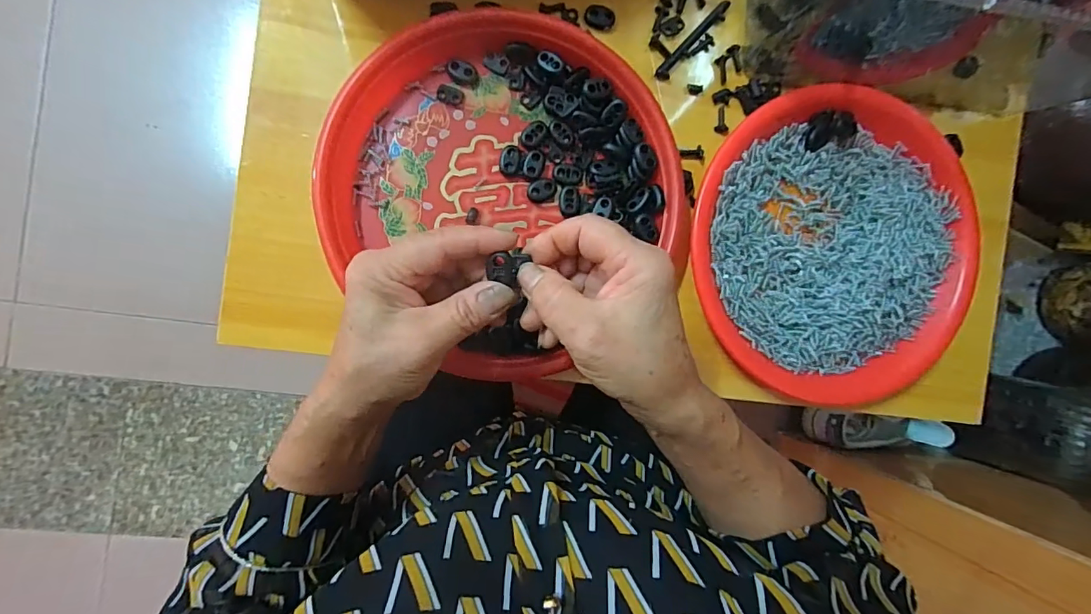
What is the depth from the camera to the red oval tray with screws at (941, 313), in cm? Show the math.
Opposite edges: (837, 84), (837, 408)
True span across the view ≈ 24.0 cm
Span in pixels = 408 - 84 = 324 px
Focal length ≈ 480 px
Depth = focal length × true span / span in pixels = 480 × 24.0 / 324 = 35.6 cm
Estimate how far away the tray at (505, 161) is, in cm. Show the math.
Opposite edges: (313, 203), (690, 206)
True span across the view ≈ 25.7 cm
Span in pixels = √((690 - 313)² + (206 - 203)²) = 377 px
Depth = focal length × true span / span in pixels = 480 × 25.7 / 377 = 32.7 cm
